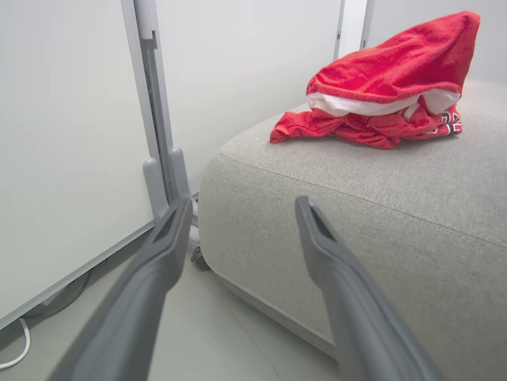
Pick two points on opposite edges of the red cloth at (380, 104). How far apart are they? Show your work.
Real span ≈ 13.8 cm
Edges: (368, 48), (390, 148)
Span in pixels = sqrt((390 - 368)^2 + (148 - 48)^2) = 102 px
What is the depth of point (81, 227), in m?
0.55
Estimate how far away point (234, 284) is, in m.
0.48
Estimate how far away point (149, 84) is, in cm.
59.8
